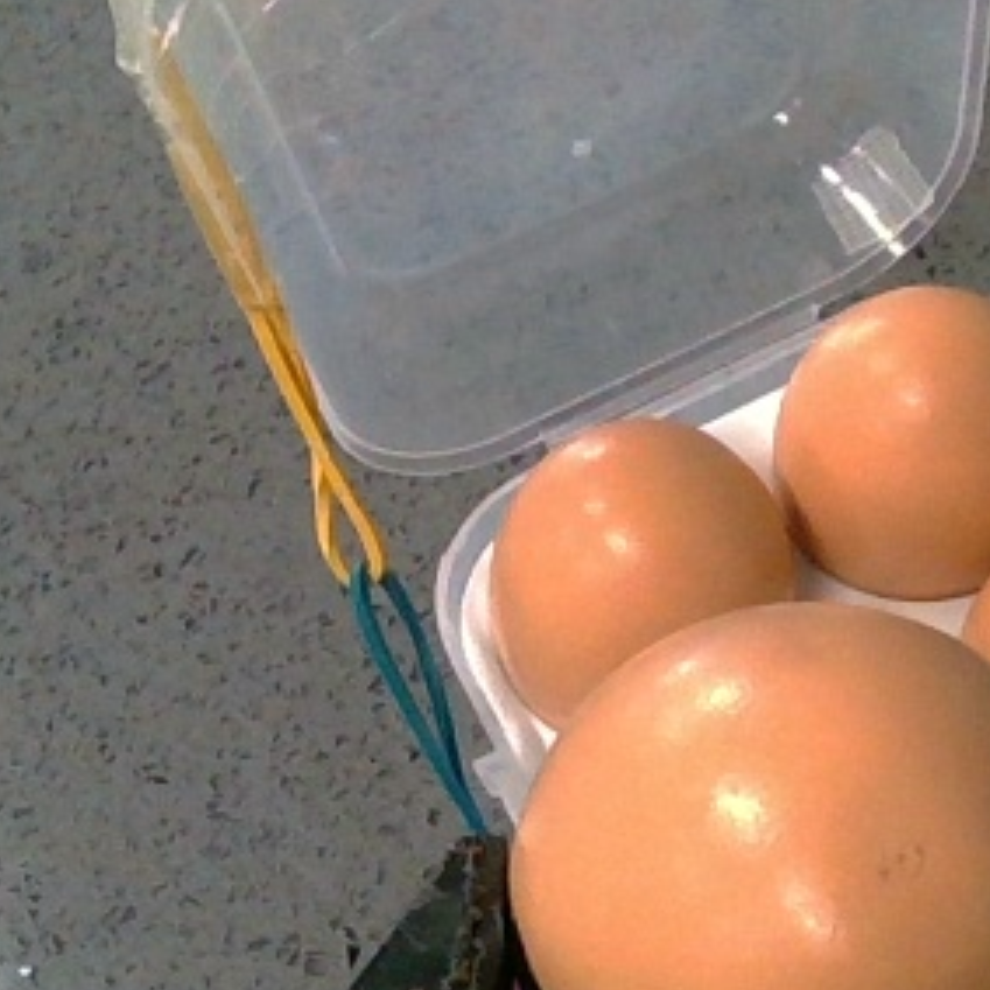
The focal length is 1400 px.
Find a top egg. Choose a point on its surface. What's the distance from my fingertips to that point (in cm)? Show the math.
Where the fingertips would meet: pixel (766, 879), depth ≈ 10.0 cm
Top egg: pixel (921, 453), depth ≈ 17.8 cm
Ahead = object depth - fingertip depth = 17.8 - 10.0 = 7.8 cm
Right of the fingertips ≈ 2.6 cm
Down from the fingertips ≈ -3.7 cm
Distance = sqrt(ahead^2 + right^2 + down^2) = sqrt(7.8^2 + 2.6^2 + (-3.7)^2) = 9.0 cm
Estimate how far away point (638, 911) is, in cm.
8.4
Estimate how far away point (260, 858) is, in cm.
21.8
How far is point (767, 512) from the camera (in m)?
0.181
